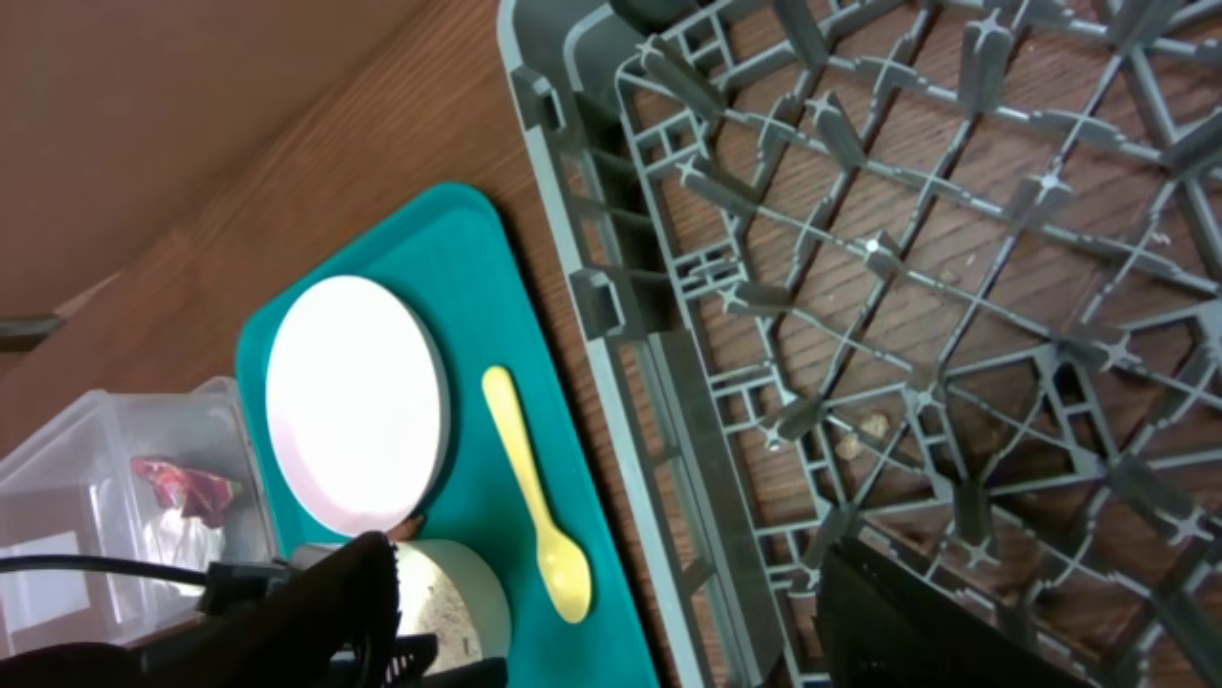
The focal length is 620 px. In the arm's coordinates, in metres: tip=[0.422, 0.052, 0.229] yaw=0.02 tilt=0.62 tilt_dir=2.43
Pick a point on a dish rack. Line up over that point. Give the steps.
Dish rack: pixel (917, 249)
Going straight down, the gripper lands at: (807, 421)
Gap right in the picture ≈ 0.036 m
Gap up in the picture ≈ 0.072 m
Picture right, in the arm's axes = (cos(yaw), sin(yaw)) = (cos(0.02), sin(0.02)) = (1.000, 0.020)
Picture up, in the arm's axes = (-sin(yaw), cos(yaw)) = (-0.020, 1.000)
Move = gap right × picture right + gap up × picture up = 0.036 × (1.000, 0.020) + 0.072 × (-0.020, 1.000) = (0.035, 0.073) m
Target = tip + move = (0.422, 0.052) + (0.035, 0.073) = (0.457, 0.125) m
Length of the move = √(0.035² + 0.073²) = 0.081 m
Lined up already (within 0.02 m)? 0.081 ≥ 0.02, so no
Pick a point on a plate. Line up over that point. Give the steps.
Plate: pixel (359, 406)
Going straight down, the gripper lands at: (807, 421)
Gap right in the picture ≈ -0.331 m
Gap up in the picture ≈ -0.025 m, after correcting for the viewing angle (in raw pixels, the point is above the landing spot)
Picture right, in the arm's axes = (cos(yaw), sin(yaw)) = (cos(0.02), sin(0.02)) = (1.000, 0.020)
Picture up, in the arm's axes = (-sin(yaw), cos(yaw)) = (-0.020, 1.000)
Move = gap right × picture right + gap up × picture up = -0.331 × (1.000, 0.020) + (-0.025) × (-0.020, 1.000) = (-0.331, -0.032) m
Target = tip + move = (0.422, 0.052) + (-0.331, -0.032) = (0.091, 0.020) m
Length of the move = √((-0.331)² + (-0.032)²) = 0.333 m
Lined up already (within 0.02 m)? 0.333 ≥ 0.02, so no
